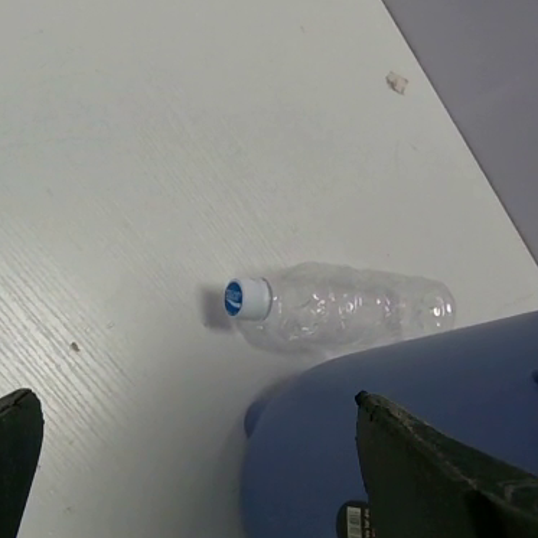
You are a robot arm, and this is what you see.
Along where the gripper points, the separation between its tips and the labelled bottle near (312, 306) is 20.2 cm.
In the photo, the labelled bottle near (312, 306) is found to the right of the gripper.
